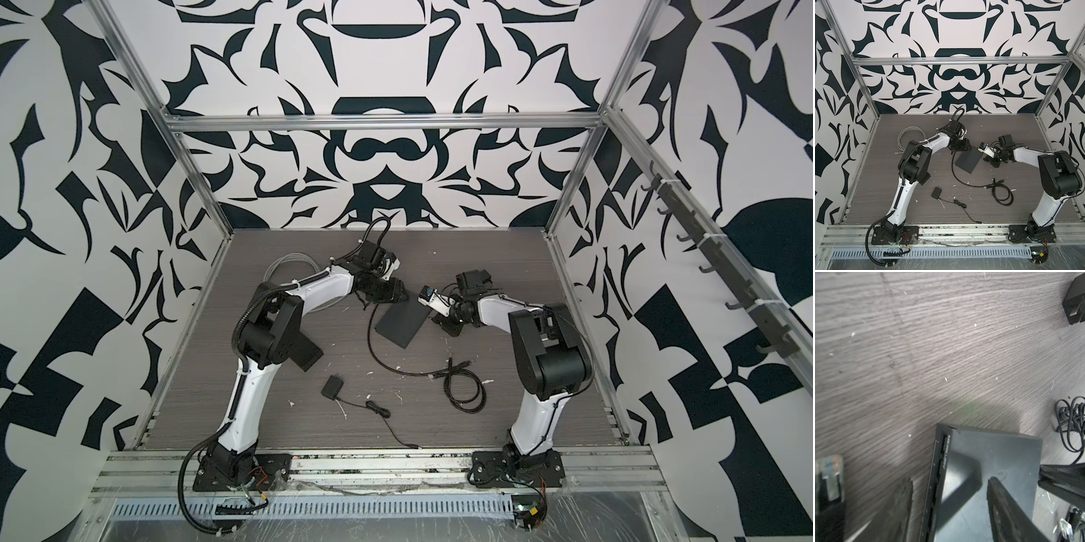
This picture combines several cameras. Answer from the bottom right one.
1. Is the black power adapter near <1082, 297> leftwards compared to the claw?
no
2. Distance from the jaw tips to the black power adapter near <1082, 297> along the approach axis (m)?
about 0.148m
